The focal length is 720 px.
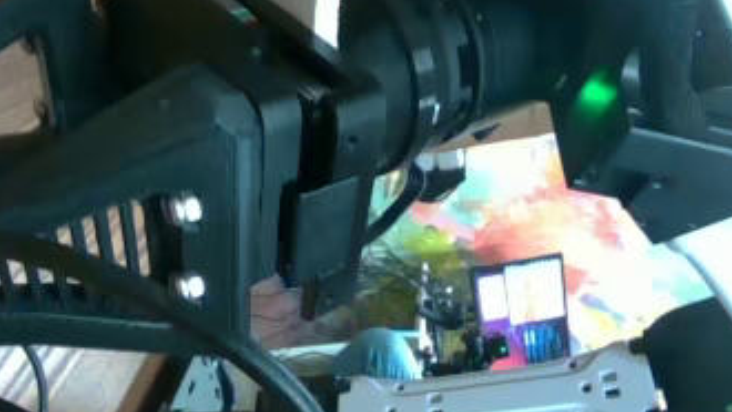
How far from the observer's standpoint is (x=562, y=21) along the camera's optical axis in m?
0.213

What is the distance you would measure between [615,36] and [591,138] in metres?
0.029

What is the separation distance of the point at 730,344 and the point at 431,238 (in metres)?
2.144

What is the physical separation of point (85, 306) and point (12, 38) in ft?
0.224

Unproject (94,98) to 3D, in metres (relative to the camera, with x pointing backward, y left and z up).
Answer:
(-0.184, 0.071, 0.028)

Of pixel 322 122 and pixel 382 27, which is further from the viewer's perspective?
pixel 382 27

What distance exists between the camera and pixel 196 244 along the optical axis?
14.2cm

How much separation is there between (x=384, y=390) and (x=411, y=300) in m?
2.004

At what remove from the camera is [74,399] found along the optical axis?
17.77 inches

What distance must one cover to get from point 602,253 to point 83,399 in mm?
2201

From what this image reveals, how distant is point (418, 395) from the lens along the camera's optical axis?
1.482 ft

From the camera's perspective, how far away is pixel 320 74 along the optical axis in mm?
148

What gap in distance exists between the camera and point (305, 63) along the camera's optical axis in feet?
0.491

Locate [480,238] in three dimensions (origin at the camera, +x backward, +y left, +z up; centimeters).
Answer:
(-250.4, -39.1, -11.2)

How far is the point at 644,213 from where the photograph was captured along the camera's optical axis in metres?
0.225

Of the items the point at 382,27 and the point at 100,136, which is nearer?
the point at 100,136

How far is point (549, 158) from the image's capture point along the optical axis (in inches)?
93.91

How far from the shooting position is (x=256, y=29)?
151 mm

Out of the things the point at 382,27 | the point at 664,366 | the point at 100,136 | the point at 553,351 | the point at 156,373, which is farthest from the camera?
the point at 553,351

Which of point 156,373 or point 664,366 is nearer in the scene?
point 664,366

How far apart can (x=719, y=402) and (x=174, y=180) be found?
35.9 cm

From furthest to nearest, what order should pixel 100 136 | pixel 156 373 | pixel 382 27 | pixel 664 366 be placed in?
1. pixel 156 373
2. pixel 664 366
3. pixel 382 27
4. pixel 100 136

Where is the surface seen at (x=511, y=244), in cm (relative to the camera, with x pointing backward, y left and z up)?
(-248.5, -49.4, -13.3)
